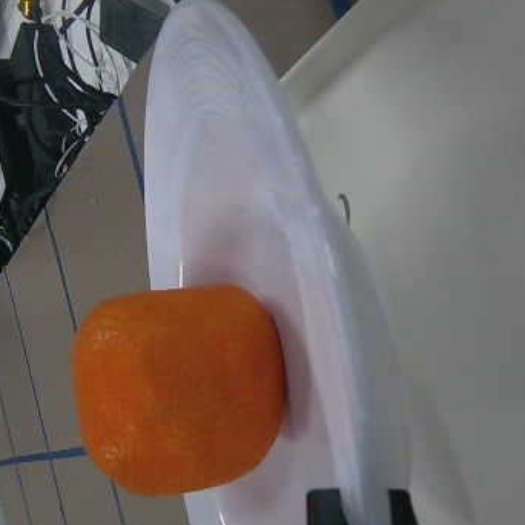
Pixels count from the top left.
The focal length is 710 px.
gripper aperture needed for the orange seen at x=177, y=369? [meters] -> 0.070
